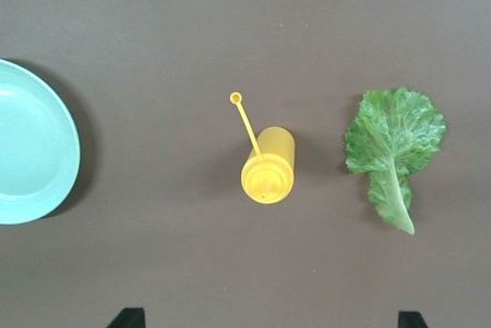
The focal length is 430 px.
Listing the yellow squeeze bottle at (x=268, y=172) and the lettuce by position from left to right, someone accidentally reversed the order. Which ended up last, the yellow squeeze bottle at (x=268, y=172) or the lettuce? the yellow squeeze bottle
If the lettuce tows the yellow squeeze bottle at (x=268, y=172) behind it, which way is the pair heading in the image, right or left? right
